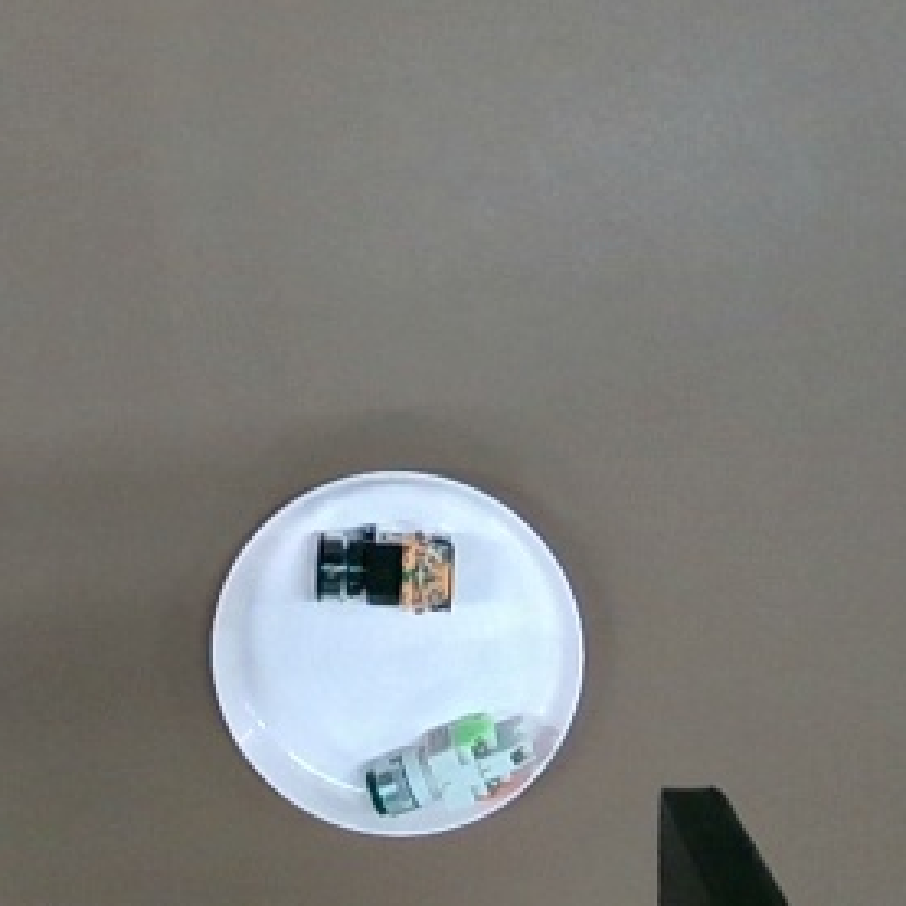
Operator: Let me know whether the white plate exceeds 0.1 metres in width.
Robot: Yes
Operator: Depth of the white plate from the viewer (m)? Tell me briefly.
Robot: Looks like 0.642 metres.
